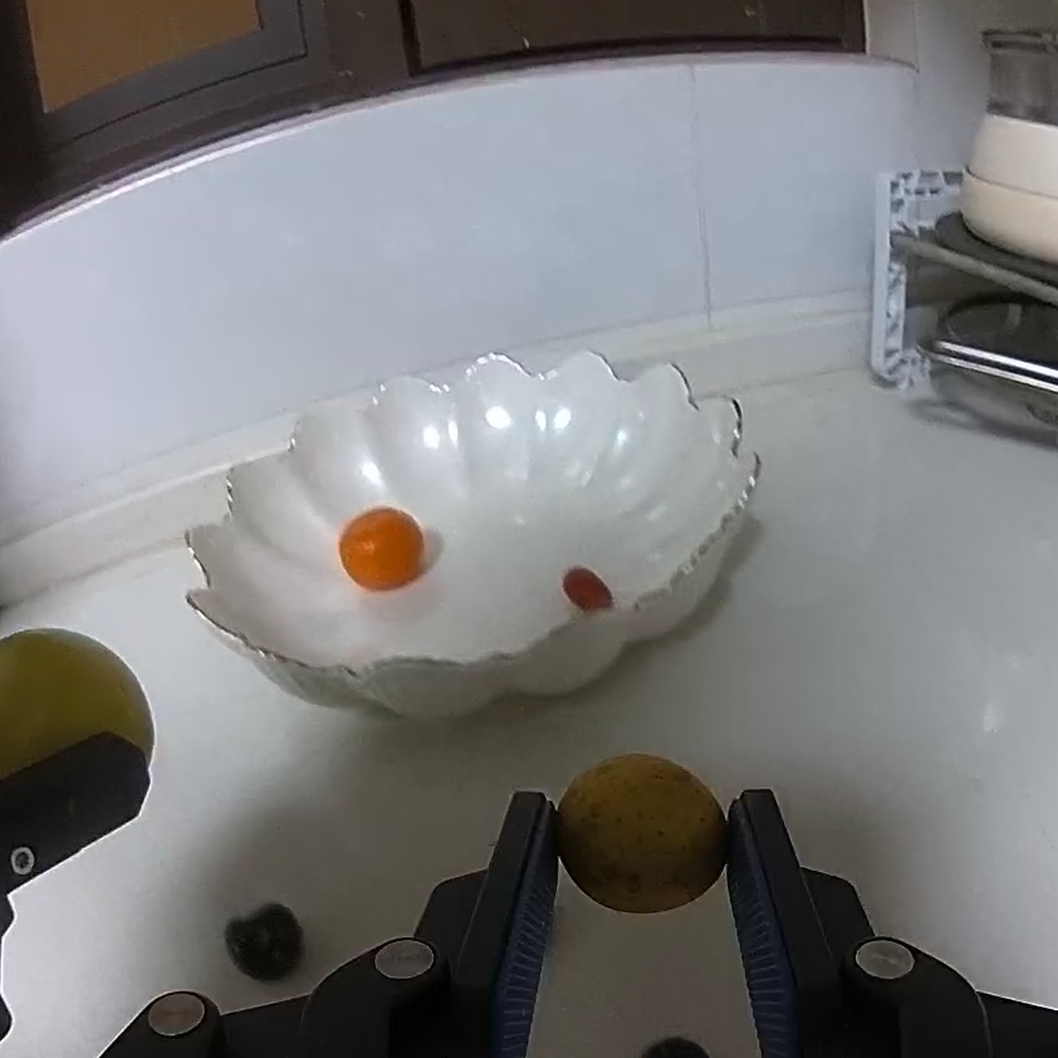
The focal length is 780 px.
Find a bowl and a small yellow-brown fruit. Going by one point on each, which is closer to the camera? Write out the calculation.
Bowl: at (279, 468), depth ≈ 41.3 cm
Small yellow-brown fruit: at (643, 834), depth ≈ 11.2 cm
Comparison: 11.2 < 41.3
Closer: small yellow-brown fruit
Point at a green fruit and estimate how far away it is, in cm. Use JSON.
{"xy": [53, 709], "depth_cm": 12.0}
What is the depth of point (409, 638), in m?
0.366
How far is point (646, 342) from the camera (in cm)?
53.3
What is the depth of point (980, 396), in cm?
54.1
